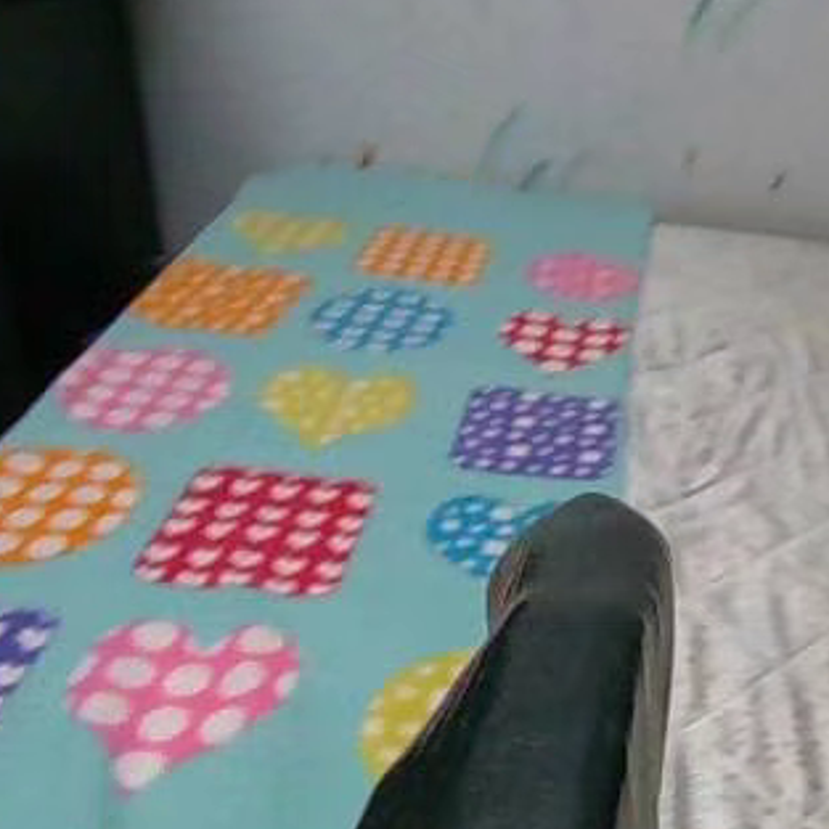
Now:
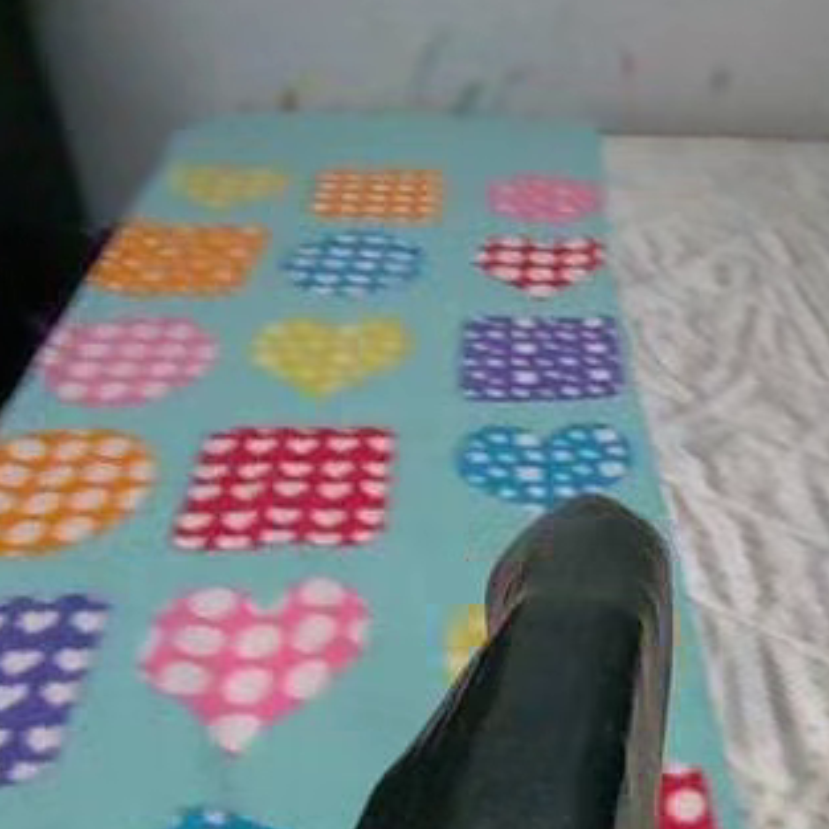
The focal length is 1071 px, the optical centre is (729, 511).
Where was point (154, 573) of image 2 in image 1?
[107, 599]
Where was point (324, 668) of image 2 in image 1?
[242, 715]
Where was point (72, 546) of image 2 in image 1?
[38, 563]
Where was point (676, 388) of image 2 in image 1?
[664, 479]
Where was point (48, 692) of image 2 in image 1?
out of view
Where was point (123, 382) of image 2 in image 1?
[132, 410]
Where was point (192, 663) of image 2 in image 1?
[116, 694]
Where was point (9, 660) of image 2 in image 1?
out of view
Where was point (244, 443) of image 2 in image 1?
[230, 482]
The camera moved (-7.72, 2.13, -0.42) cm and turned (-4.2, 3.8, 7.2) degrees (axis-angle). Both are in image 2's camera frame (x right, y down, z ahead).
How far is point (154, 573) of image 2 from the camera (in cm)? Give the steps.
Match in image 1: (107, 599)
Lens distortion: small
Without the rotation = (107, 599) rotated by (4.2, -3.8, -7.2) degrees = (24, 607)
Parallax in x = 24 − 154 = -130 px
Pixels from centre = 24 − 729 = -705 px
Depth = (focal length × move right − pixels from centre × move ahead) / parallax = (1071 × (-7.72) − (-705) × (-0.42)) / (-130) = (-8268.12 − 296.1) / (-130) = -8564.22 / (-130) = 65.9 cm
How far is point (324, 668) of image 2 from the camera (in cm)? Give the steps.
Match in image 1: (242, 715)
Lens distortion: small
Without the rotation = (242, 715) rotated by (4.2, -3.8, -7.2) degrees = (186, 705)
Parallax in x = 186 − 324 = -138 px
Pixels from centre = 186 − 729 = -543 px
Depth = (focal length × move right − pixels from centre × move ahead) / parallax = (1071 × (-7.72) − (-543) × (-0.42)) / (-138) = (-8268.12 − 228.06) / (-138) = -8496.18 / (-138) = 61.6 cm
